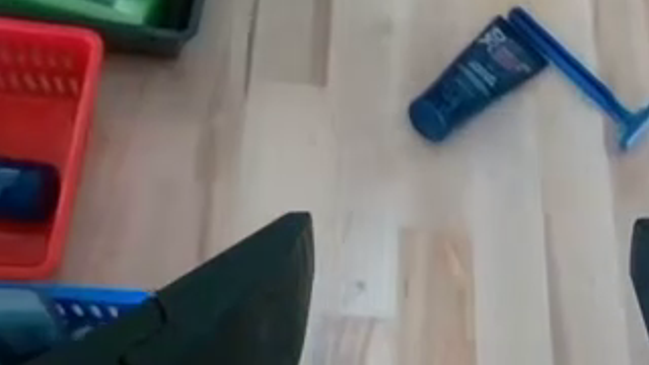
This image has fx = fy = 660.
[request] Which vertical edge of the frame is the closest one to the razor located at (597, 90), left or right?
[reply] right
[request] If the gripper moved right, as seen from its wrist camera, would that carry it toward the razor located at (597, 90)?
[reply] yes
